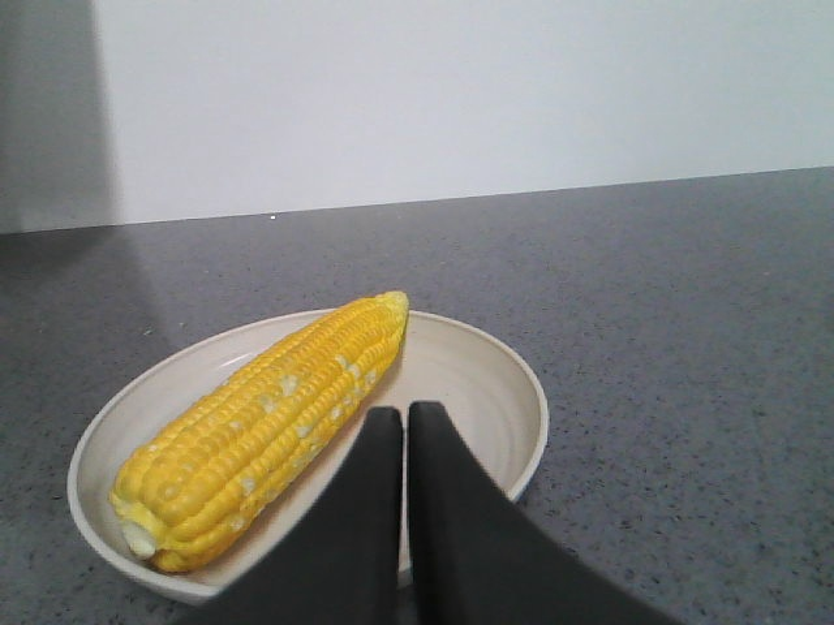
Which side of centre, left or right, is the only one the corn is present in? left
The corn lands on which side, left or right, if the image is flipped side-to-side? right
